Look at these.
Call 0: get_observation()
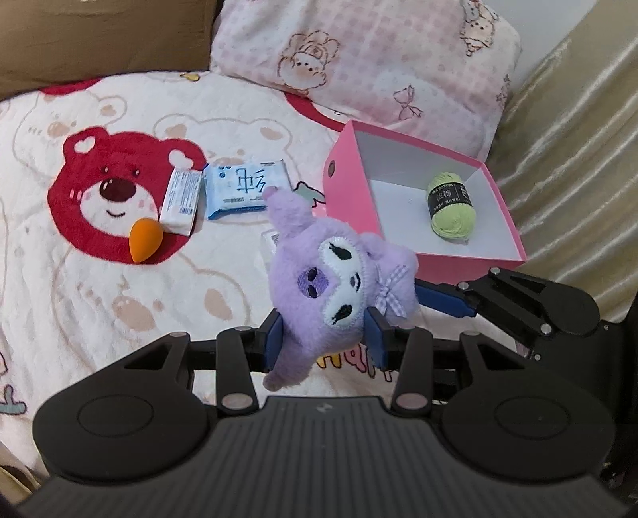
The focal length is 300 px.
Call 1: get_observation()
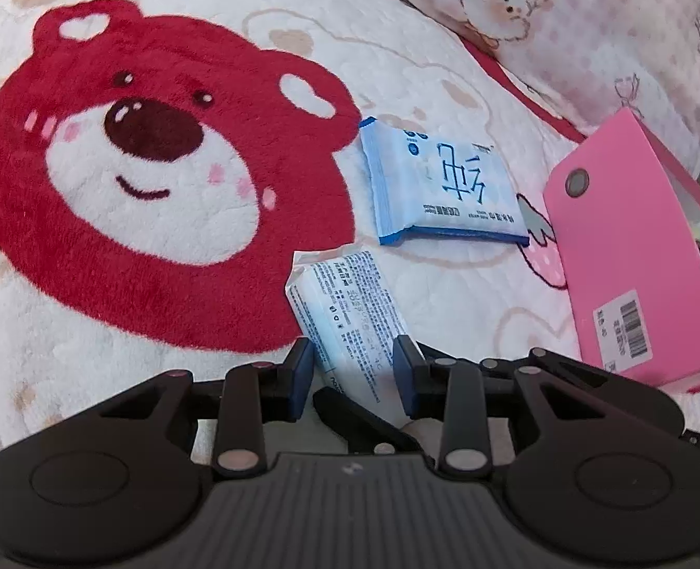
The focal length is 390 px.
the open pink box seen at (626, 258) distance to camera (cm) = 21.6
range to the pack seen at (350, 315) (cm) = 15.3
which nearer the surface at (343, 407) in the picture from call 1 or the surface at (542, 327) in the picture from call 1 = surface at (343, 407) in the picture from call 1
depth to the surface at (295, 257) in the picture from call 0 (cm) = 13.9
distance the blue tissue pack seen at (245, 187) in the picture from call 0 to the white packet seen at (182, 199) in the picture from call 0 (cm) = 8.6
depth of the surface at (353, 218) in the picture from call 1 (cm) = 20.4
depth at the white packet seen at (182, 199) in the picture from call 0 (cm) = 33.2
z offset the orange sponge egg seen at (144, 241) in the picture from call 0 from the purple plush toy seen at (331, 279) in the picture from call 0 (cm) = 14.6
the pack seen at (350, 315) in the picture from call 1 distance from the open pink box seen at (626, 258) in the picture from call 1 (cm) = 20.1
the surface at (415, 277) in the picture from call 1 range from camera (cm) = 20.6
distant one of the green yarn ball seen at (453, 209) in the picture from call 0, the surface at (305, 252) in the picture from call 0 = green yarn ball seen at (453, 209) in the picture from call 0
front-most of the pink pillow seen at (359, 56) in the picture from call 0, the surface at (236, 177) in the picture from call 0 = surface at (236, 177) in the picture from call 0
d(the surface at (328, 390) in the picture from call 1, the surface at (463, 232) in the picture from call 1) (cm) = 13.1
